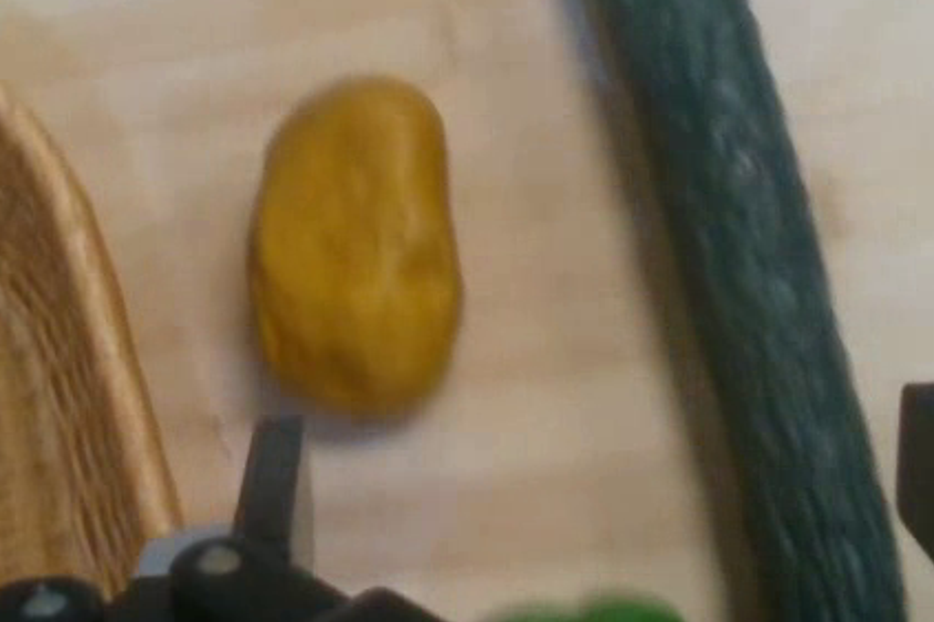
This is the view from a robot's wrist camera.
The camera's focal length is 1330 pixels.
distance from the long dark cucumber located at column 734, row 221 to the brown potato located at column 354, row 248: 10 cm
the brown potato located at column 354, row 248 - width: 6 cm
length of the brown potato located at column 354, row 248: 10 cm
